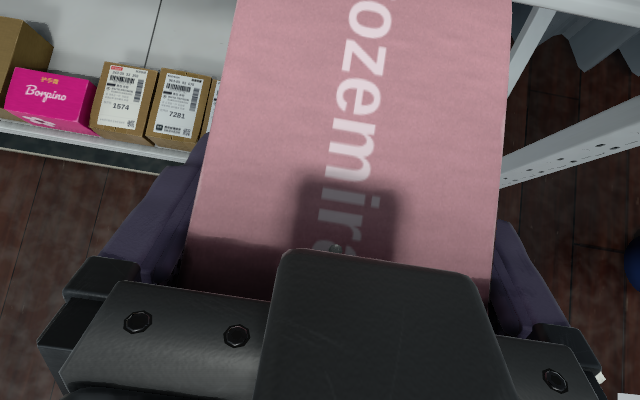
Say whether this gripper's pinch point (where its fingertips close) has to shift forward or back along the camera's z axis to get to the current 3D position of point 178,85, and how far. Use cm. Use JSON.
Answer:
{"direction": "forward", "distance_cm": 60.1}

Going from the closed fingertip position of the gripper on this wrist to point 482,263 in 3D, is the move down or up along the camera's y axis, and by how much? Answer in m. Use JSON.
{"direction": "down", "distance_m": 0.026}

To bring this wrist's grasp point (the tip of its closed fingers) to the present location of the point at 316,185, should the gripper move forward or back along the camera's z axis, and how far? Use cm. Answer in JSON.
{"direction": "back", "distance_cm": 5.5}

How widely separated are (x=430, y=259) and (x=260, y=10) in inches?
3.48

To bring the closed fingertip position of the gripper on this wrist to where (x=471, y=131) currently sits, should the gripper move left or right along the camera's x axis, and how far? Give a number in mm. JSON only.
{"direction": "right", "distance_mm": 38}

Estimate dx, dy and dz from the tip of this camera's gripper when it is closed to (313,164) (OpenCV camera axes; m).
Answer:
(-0.009, -0.002, -0.054)

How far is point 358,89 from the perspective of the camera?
108 mm

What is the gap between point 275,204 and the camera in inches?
3.98

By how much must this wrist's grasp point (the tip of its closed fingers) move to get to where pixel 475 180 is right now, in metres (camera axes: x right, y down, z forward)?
(0.038, 0.003, -0.052)

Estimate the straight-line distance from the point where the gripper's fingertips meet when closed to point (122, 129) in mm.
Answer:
724

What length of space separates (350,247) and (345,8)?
0.237 ft

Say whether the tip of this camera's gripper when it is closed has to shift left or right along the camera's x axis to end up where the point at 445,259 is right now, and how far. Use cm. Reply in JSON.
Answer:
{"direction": "right", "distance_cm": 2.8}

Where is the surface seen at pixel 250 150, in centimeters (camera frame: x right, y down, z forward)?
(-2.0, -1.4, 10.3)

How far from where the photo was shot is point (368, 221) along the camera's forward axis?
102 millimetres

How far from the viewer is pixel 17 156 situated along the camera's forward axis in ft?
3.15

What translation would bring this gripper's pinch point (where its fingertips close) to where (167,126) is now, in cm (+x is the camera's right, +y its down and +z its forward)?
(-31.9, -14.2, 58.6)

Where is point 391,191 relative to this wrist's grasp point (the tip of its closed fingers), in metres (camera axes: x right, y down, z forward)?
(0.013, 0.006, -0.054)

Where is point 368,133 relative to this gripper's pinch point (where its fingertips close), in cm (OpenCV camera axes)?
(0.7, -1.1, -5.2)

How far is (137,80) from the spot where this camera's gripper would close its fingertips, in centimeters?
75.2

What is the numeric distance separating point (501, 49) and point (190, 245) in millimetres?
110
